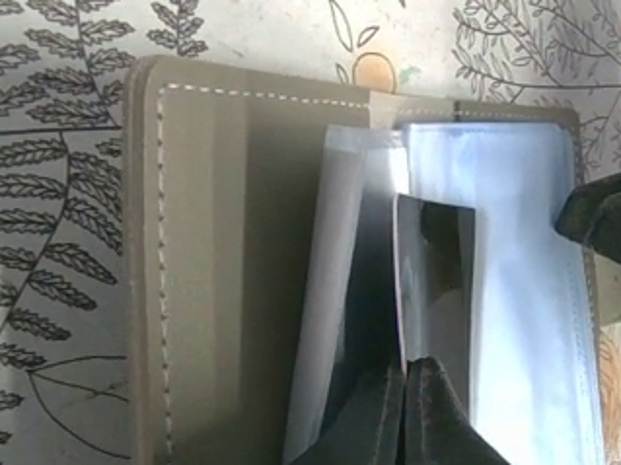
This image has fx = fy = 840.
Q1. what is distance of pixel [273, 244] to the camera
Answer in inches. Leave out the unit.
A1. 5.4

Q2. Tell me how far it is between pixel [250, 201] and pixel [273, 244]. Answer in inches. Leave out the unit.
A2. 0.3

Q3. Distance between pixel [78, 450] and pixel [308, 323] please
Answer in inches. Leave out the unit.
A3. 1.5

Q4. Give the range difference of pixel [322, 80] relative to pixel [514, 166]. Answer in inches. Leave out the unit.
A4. -1.5

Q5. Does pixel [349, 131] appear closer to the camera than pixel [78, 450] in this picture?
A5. nope

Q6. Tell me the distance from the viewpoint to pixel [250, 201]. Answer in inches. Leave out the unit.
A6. 5.2

